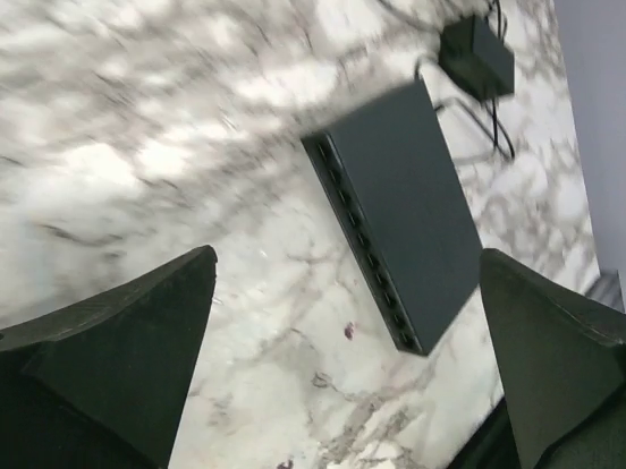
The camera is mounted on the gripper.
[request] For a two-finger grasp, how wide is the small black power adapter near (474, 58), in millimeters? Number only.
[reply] 54
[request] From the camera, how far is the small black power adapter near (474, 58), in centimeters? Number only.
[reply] 34.5
